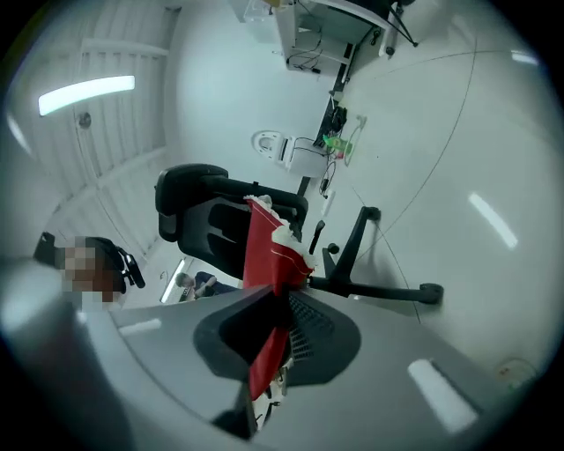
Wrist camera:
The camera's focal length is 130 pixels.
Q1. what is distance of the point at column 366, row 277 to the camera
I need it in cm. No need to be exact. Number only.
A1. 50

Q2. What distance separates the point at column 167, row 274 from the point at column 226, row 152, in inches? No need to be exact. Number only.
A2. 133

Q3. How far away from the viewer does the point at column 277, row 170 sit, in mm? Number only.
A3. 1973

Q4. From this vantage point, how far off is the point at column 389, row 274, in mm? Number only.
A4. 384

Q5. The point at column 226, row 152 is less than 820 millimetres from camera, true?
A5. no

